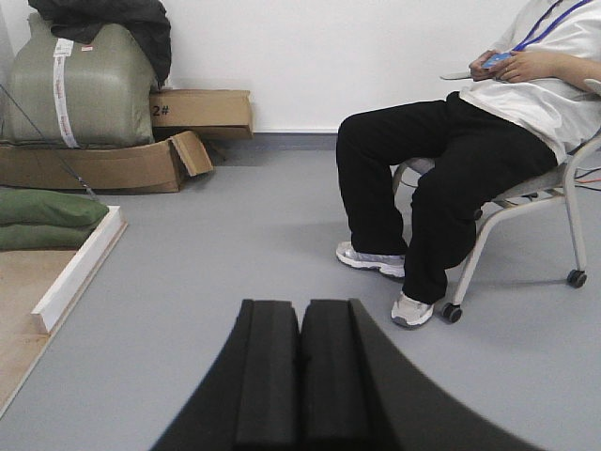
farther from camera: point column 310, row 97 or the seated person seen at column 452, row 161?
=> Point column 310, row 97, by depth.
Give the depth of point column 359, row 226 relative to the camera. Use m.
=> About 1.61 meters.
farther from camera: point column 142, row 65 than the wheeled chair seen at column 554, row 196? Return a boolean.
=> True
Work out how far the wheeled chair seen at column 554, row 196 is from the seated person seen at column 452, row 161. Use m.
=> About 0.40 meters.
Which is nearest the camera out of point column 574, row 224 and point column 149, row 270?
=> I'd say point column 574, row 224.
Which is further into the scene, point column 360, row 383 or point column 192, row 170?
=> Point column 192, row 170 is farther.
